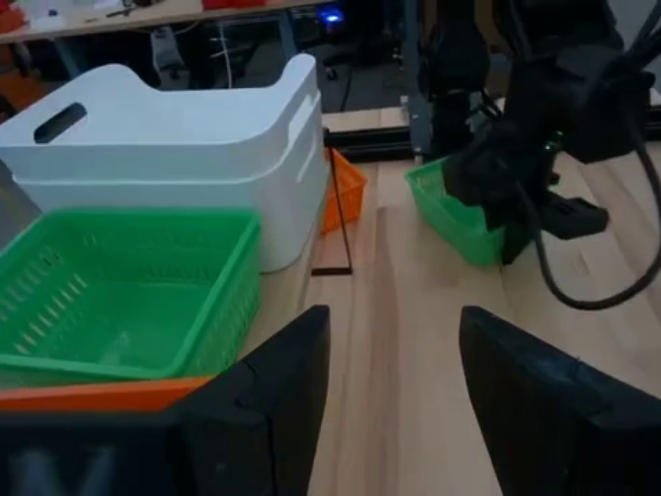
The distance from the camera to the point at (347,252) is five hundred fifty millimetres.
A straight line from the point at (347,252) to the point at (526,146) would be two hundred forty-eight millimetres long.
Given the point at (627,197) and the point at (526,146), the farther one from the lens is the point at (627,197).
Measured from the camera, the point at (294,367) is seventy-three millimetres away.
The depth of the point at (40,53) is three thousand two hundred ninety-six millimetres.
